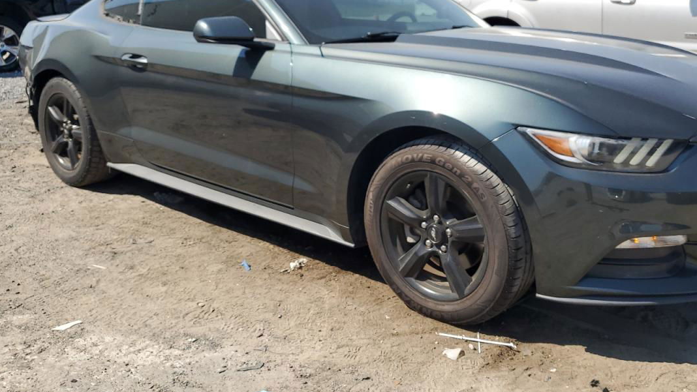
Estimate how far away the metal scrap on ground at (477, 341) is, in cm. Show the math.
Opposite edges: (436, 334), (517, 347)
Actual size ≈ 34.5 cm
Size in the image = sqrt((517 - 436)^2 + (347 - 334)^2) = 82 px
Focal length ≈ 700 px
Distance = focal length * actual size / size in the image = 700 * 34.5 / 82 = 294.5 cm
